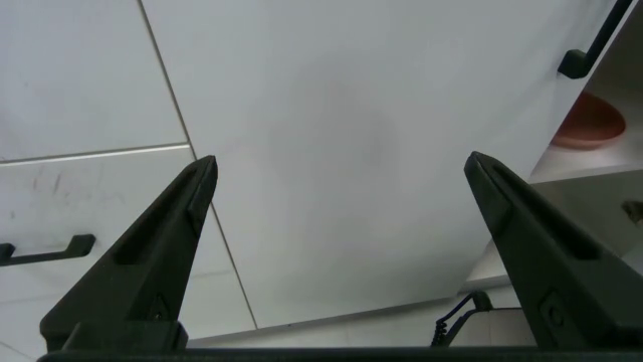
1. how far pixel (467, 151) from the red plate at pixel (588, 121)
30.4 centimetres
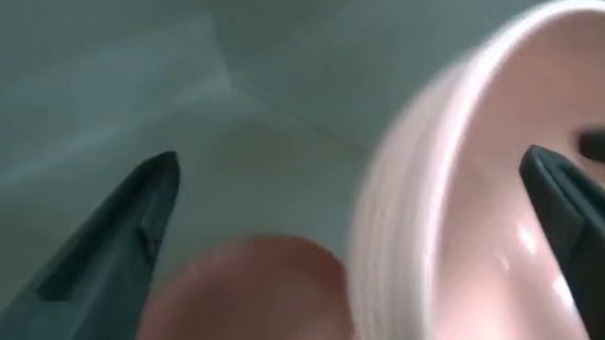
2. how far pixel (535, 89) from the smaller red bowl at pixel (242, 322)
27.7 centimetres
